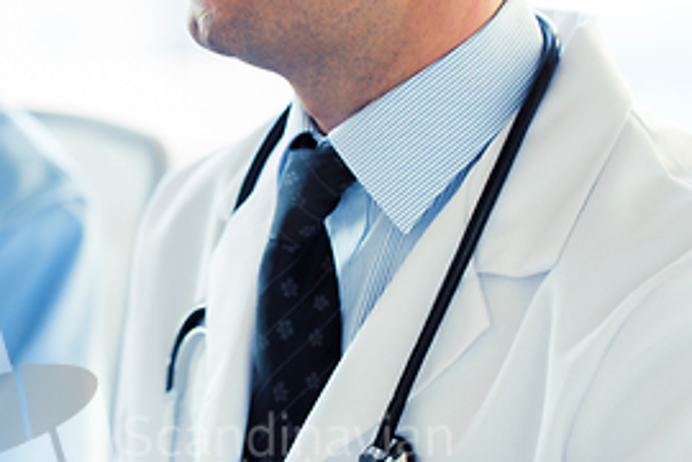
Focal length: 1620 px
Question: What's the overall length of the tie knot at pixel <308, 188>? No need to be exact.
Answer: 2 inches

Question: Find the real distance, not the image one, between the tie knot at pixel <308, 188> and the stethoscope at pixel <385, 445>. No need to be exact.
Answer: 7 inches

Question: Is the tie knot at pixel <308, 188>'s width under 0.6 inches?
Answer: no

